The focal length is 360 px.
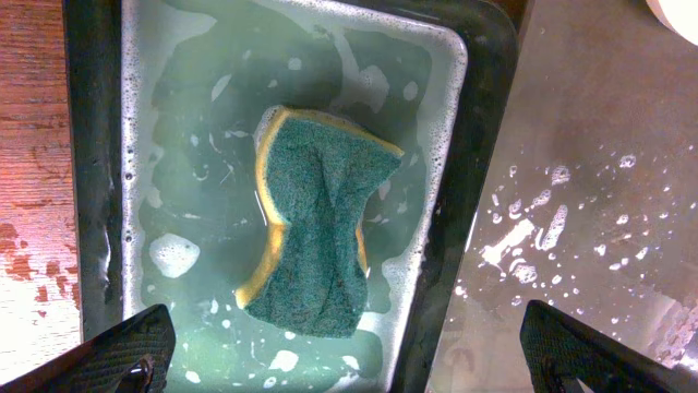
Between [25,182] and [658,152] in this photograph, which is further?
[658,152]

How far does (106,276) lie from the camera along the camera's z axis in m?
0.186

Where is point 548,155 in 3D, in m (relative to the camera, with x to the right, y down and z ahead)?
(0.132, -0.028, 0.236)

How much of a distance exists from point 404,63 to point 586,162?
0.496ft

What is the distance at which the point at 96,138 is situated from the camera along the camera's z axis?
0.160m

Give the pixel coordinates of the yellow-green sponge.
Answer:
(316, 231)

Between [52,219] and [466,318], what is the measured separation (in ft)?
0.874

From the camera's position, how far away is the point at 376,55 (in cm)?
19.1

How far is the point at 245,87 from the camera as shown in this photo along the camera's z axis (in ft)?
0.599

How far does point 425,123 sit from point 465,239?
7.1 cm

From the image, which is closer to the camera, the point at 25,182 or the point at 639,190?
the point at 25,182

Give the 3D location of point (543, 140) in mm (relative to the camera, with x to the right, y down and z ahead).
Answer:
(127, -38, 232)

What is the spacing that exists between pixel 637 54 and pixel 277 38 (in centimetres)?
23.0

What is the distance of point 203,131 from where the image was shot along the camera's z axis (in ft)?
0.606

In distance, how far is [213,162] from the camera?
0.190m

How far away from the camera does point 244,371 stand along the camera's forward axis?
23.3 cm

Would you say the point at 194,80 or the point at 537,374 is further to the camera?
the point at 194,80

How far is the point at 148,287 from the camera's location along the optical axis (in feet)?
0.666
